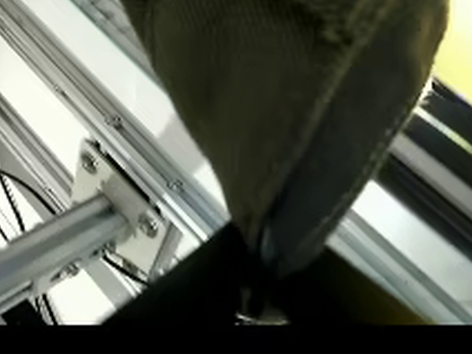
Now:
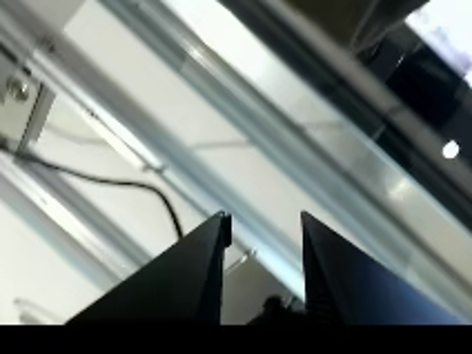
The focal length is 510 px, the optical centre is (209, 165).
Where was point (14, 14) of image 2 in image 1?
[150, 151]
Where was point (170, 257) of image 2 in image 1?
on the gripper
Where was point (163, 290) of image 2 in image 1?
on the gripper
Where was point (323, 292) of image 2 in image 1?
on the gripper
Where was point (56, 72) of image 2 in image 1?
[184, 209]
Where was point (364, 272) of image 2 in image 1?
on the gripper
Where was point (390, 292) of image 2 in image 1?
on the gripper
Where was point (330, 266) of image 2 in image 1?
on the gripper
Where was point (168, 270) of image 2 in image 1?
on the gripper
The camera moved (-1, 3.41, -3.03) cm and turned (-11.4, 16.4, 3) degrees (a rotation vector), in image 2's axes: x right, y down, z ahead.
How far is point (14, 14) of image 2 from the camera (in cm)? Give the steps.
Same point in image 1: (150, 151)
Lens distortion: small
With the camera's turn undone = (150, 151) rotated by (11.4, -16.4, -3) degrees = (-15, 49)
Disparity in y = 49 − 14 = 35 px
Pixels from centre = 49 − 165 = -116 px
Depth = (focal length × move down − pixels from centre × move ahead) ÷ disparity = (510 × 3.41 − (-116) × (-3.03)) ÷ 35 = (1739.1 − 351.48) ÷ 35 = 1387.62 ÷ 35 = 39.6 cm
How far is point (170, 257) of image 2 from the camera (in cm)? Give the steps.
Same point in image 1: it moves with the camera, so can't triangulate
Depth ≈ 13.0 cm
